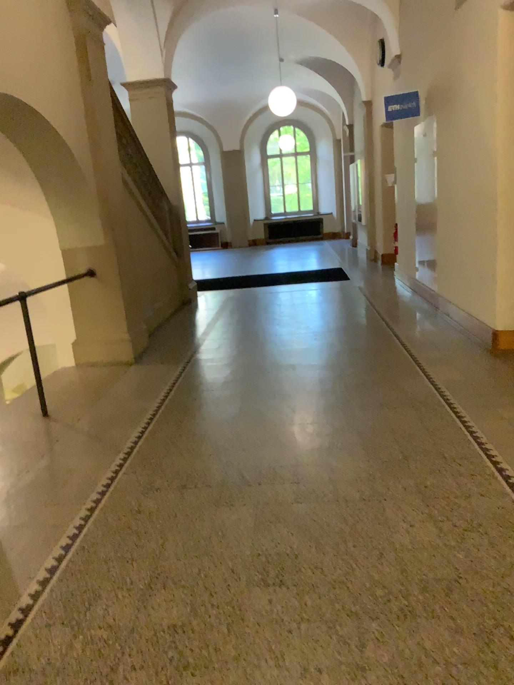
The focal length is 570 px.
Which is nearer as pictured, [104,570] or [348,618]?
[348,618]

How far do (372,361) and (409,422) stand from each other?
1.31m

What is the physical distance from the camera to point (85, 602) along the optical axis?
220cm

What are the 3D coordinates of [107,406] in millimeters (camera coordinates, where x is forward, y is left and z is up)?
(4414, 1149, -554)

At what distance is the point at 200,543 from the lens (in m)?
2.53

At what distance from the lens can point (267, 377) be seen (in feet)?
15.6

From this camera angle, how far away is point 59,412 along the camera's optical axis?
14.4 feet

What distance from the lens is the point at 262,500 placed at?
2850mm

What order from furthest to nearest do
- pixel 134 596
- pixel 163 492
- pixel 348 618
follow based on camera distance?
pixel 163 492
pixel 134 596
pixel 348 618

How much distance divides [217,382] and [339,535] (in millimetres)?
2391

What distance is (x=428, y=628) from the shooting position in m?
1.92

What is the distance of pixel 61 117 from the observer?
4.70 metres

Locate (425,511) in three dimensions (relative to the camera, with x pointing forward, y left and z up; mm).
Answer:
(2611, -776, -805)

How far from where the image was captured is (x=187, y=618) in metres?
2.07

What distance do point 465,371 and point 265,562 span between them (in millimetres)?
2637

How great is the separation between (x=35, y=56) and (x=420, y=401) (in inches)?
146

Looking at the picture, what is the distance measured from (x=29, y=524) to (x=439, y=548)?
1913mm

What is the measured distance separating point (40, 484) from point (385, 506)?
74.9 inches

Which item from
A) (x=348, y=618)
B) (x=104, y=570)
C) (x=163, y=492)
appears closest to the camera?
(x=348, y=618)

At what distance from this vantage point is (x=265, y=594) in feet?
7.11

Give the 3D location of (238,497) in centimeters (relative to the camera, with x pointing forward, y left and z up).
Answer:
(289, 9, -82)

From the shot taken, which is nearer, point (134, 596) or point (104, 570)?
point (134, 596)
